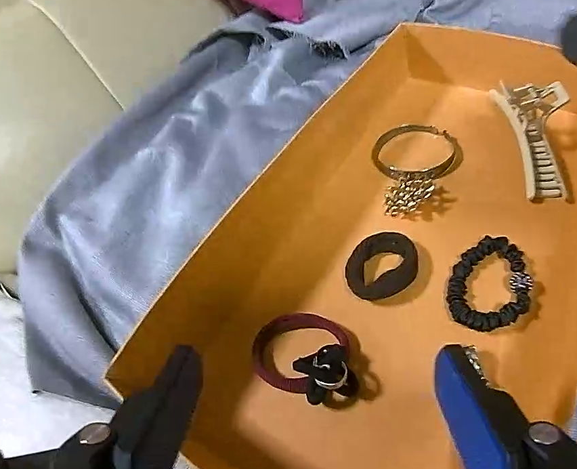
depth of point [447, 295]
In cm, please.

21.6 cm

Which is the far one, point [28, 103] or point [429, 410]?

point [28, 103]

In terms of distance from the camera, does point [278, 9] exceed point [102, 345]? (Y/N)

Y

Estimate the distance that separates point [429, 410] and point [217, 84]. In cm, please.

39.9 cm

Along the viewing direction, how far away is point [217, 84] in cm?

45.0 cm

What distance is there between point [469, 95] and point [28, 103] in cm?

44.5 cm

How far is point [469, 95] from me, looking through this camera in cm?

33.0 cm

